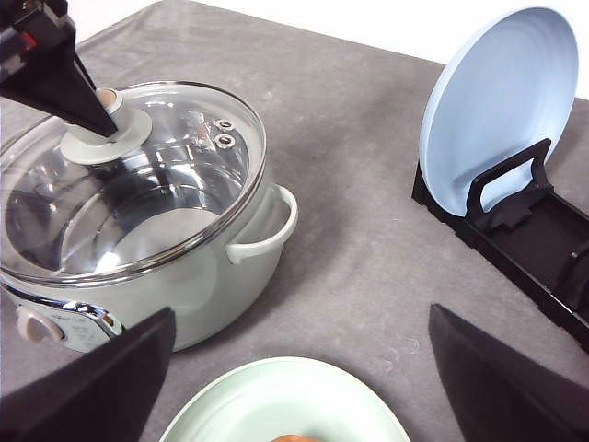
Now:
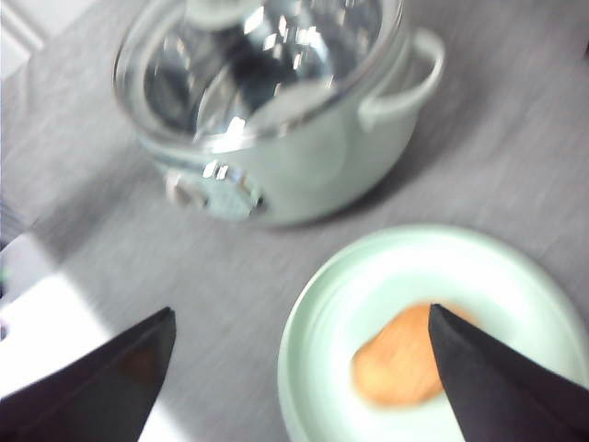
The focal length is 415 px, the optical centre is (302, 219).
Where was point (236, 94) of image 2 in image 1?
[107, 218]
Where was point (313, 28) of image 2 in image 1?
[189, 163]
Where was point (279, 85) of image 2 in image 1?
[154, 208]
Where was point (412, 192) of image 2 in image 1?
[279, 316]
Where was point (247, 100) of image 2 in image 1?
[118, 224]
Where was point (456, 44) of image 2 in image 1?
[315, 183]
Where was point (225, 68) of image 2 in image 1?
[98, 192]
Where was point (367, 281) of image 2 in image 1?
[235, 411]
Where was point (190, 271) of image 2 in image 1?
hidden
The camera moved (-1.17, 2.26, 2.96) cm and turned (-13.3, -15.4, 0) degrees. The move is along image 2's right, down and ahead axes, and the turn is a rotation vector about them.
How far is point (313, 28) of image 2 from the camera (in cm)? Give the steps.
Same point in image 1: (189, 163)
Lens distortion: small
Corrected for the turn = (189, 163) rotated by (13.3, 15.4, 0) degrees = (300, 63)
Parallax in y = 63 - 28 = 35 px
Pixels from centre = 63 - 219 = -156 px
Depth = (focal length * move down - pixels from centre * move ahead) / parallax = (415 * 2.26 - (-156) * 2.96) / 35 = (937.9 - (-461.76)) / 35 = 1399.66 / 35 = 40.0 cm
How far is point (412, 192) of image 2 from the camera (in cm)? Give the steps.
Same point in image 1: (279, 316)
Lens distortion: small
Corrected for the turn = (279, 316) rotated by (13.3, 15.4, 0) degrees = (392, 218)
Parallax in y = 218 - 192 = 26 px
Pixels from centre = 218 - 219 = -1 px
Depth = (focal length * move down - pixels from centre * move ahead) / parallax = (415 * 2.26 - (-1) * 2.96) / 26 = (937.9 - (-2.96)) / 26 = 940.86 / 26 = 36.2 cm
